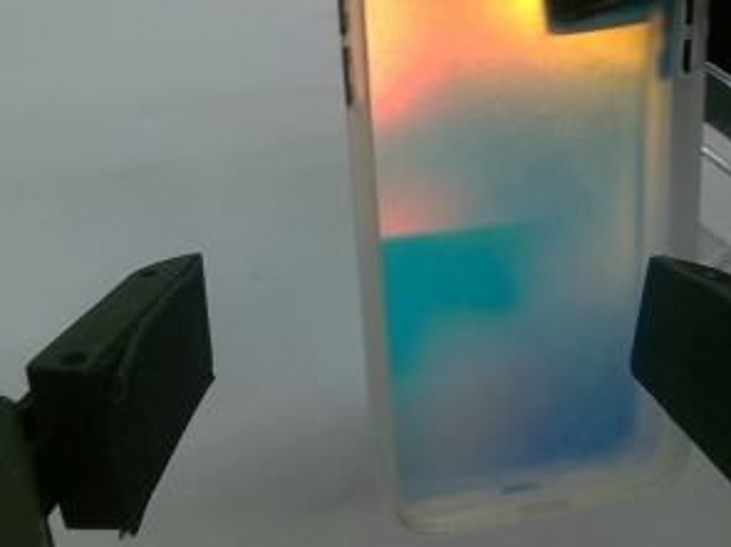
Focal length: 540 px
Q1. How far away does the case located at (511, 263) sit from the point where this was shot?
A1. Roughly 101 millimetres.

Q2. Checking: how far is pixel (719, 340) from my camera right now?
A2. Looks like 81 millimetres.

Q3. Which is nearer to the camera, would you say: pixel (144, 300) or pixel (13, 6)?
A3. Pretty sure it's pixel (144, 300).

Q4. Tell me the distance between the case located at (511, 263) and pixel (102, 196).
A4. Estimated: 187 millimetres.

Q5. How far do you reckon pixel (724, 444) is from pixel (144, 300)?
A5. About 89 millimetres apart.

